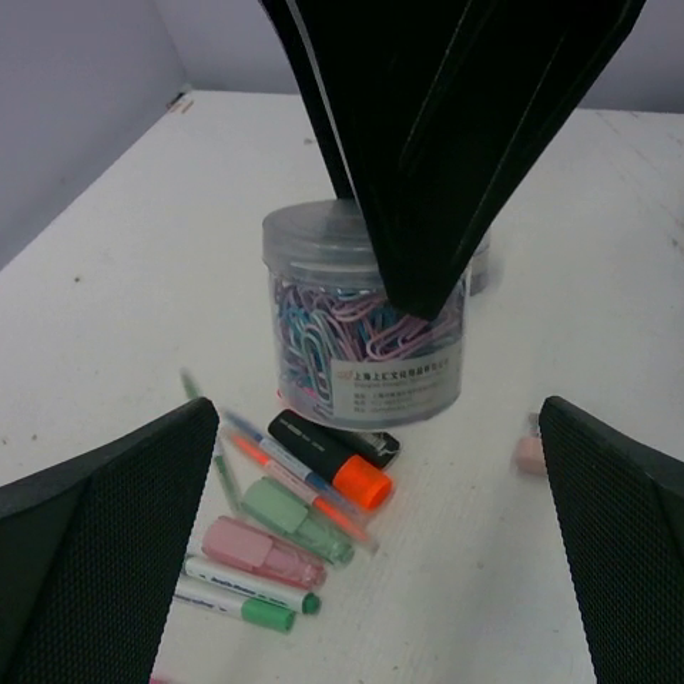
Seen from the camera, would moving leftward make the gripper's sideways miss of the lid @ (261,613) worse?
No
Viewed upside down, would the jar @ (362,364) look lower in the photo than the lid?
Yes
